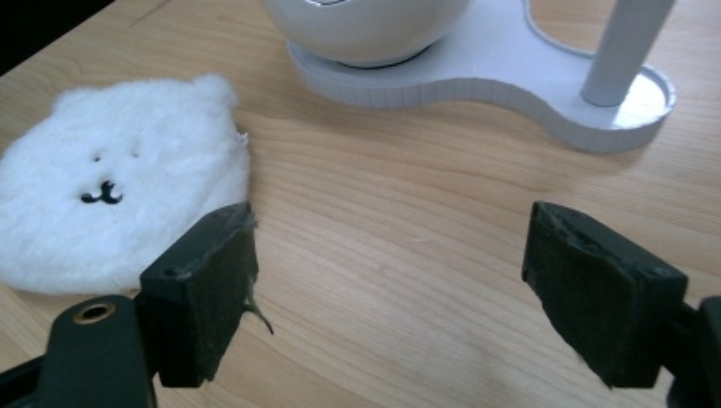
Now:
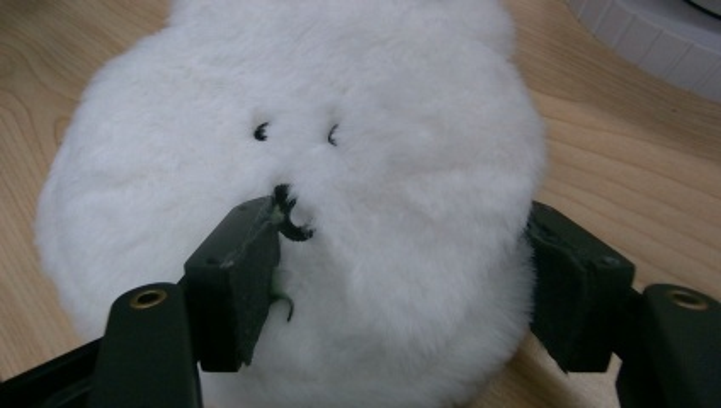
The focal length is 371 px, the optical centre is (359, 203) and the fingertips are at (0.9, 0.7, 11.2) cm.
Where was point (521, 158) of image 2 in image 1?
[217, 148]
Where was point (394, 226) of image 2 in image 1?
[160, 184]
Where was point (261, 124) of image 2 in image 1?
[97, 154]
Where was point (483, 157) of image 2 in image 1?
[198, 149]
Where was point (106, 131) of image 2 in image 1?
[5, 175]
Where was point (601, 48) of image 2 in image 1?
[305, 89]
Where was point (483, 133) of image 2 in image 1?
[198, 139]
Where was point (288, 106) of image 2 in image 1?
[113, 142]
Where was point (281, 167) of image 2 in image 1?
[106, 170]
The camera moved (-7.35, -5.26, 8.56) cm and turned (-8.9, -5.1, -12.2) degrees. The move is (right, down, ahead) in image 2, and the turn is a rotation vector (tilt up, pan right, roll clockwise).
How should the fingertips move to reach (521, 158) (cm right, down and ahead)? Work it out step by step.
In image 1: (217, 148)
Lens distortion: small
With the camera's turn undone = (217, 148) rotated by (8.9, 5.1, 12.2) degrees = (269, 64)
Shift in x = 269 − 521 = -252 px
Pixels from centre = 269 − 359 = -90 px
Depth = (focal length × move right − pixels from centre × move ahead) ÷ shift = (371 × (-7.35) − (-90) × 8.56) ÷ (-252) = (-2726.85 − (-770.4)) ÷ (-252) = -1956.45 ÷ (-252) = 7.8 cm
Right of the camera = (x − centre x) × depth ÷ focal length = (521 − 359) × 7.8 ÷ 371 = 3.4 cm
Down from the camera = (y − centre y) × depth ÷ focal length = (158 − 203) × 7.8 ÷ 371 = -0.9 cm
From the fingertips = (right, down, depth) − fingertips = (3.4, -0.9, 7.8) − (0.9, 0.7, 11.2) = (2.5, -1.6, -3.4) cm
Would closing now pinch that exact spot? no
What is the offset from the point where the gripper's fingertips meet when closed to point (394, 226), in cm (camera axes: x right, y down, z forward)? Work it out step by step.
In image 1: (160, 184)
Lens distortion: small
With the camera's turn undone = (160, 184) rotated by (8.9, 5.1, 12.2) degrees = (210, 90)
Shift in x = 210 − 394 = -184 px
Pixels from centre = 210 − 359 = -149 px
Depth = (focal length × move right − pixels from centre × move ahead) ÷ shift = (371 × (-7.35) − (-149) × 8.56) ÷ (-184) = (-2726.85 − (-1275.44)) ÷ (-184) = -1451.41 ÷ (-184) = 7.9 cm
Right of the camera = (x − centre x) × depth ÷ focal length = (394 − 359) × 7.9 ÷ 371 = 0.7 cm
Down from the camera = (y − centre y) × depth ÷ focal length = (226 − 203) × 7.9 ÷ 371 = 0.5 cm
From the fingertips = (right, down, depth) − fingertips = (0.7, 0.5, 7.9) − (0.9, 0.7, 11.2) = (-0.2, -0.2, -3.3) cm
Would closing now pinch that exact spot? maybe
